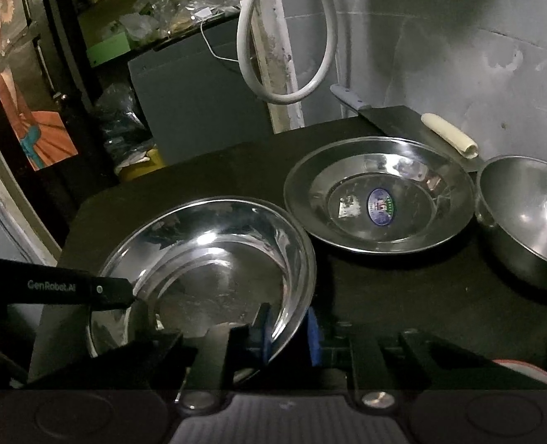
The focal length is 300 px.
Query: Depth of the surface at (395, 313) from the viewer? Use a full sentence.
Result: The surface at (395, 313) has a depth from the camera of 6.8 inches.
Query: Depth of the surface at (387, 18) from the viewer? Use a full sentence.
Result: The surface at (387, 18) has a depth from the camera of 13.6 inches.
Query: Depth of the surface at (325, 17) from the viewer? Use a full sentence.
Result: The surface at (325, 17) has a depth from the camera of 17.7 inches.
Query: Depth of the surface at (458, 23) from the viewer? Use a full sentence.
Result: The surface at (458, 23) has a depth from the camera of 8.9 inches.
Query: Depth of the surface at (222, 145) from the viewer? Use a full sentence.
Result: The surface at (222, 145) has a depth from the camera of 41.4 inches.
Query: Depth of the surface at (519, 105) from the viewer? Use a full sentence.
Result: The surface at (519, 105) has a depth from the camera of 7.8 inches.
